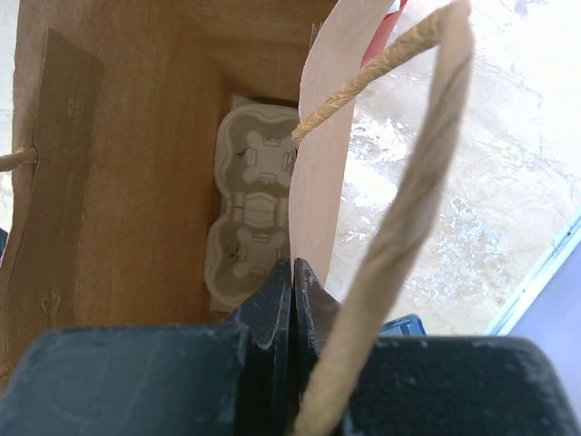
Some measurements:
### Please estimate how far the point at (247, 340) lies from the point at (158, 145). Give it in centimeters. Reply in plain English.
In the real scene, the point at (247, 340) and the point at (158, 145) are separated by 21.5 centimeters, point to point.

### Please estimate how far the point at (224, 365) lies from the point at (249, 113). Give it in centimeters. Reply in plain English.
In the real scene, the point at (224, 365) and the point at (249, 113) are separated by 31.4 centimeters, point to point.

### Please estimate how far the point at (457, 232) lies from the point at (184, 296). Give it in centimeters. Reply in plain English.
In the real scene, the point at (457, 232) and the point at (184, 296) are separated by 30.3 centimeters, point to point.

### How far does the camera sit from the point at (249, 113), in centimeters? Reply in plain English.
From where the picture was taken, the point at (249, 113) is about 32.3 centimeters away.

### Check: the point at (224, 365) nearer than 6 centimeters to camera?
Yes.

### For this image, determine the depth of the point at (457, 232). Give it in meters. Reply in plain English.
The point at (457, 232) lies at roughly 0.408 meters from the camera.

